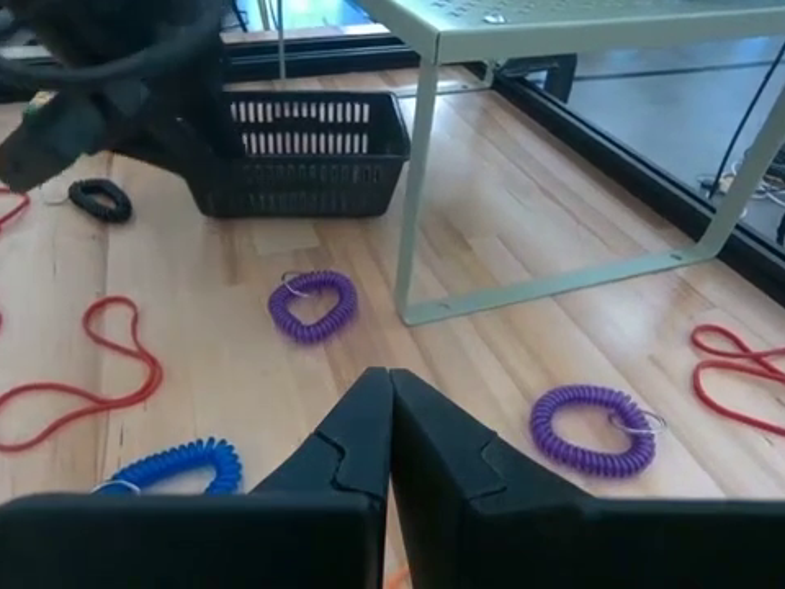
Operator: Which edge of the image, left or right, should be trimmed inward to remove the red strip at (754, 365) while keeping the purple coil at (314, 280)?
Robot: Right
Operator: Which direction should a lid resting on the red strip be shifted in the image to cover the blue coil at (206, 452) instead, right or left?
Robot: Left
Operator: If the robot must leave behind whichever item appears nearer the top of the photo, which of the purple coil at (314, 280) or the blue coil at (206, 452) does it take?
Robot: The blue coil
